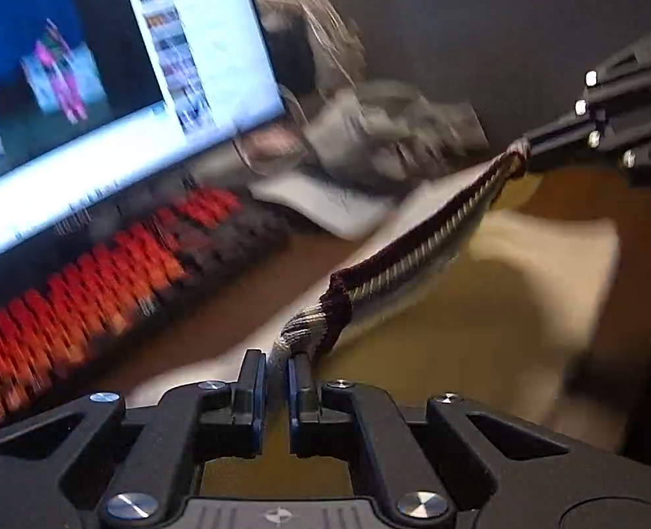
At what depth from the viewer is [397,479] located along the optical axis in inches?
2.70

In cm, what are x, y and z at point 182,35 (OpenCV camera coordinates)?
(-15.4, -25.3, 48.5)

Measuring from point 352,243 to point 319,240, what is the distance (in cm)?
3.7

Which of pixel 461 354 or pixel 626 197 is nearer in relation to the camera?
pixel 461 354

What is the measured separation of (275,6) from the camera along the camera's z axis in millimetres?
604

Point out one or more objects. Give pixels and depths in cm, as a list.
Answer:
- cream knitted sweater (490, 316): 33.2 cm

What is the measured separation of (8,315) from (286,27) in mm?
508

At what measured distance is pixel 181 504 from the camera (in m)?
0.061

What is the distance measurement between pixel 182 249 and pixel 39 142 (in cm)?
17.7

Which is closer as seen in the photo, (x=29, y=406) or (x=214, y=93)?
(x=29, y=406)

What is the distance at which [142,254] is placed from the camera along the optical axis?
46.3cm

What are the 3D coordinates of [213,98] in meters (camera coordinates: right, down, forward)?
(-0.126, -0.191, 0.530)

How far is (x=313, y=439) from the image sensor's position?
102 mm

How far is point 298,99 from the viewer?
2.150 feet

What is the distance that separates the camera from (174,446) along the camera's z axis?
0.076 meters

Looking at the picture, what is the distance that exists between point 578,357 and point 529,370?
36mm

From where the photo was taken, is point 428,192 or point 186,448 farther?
point 428,192

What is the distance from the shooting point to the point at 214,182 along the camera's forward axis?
63.2 centimetres
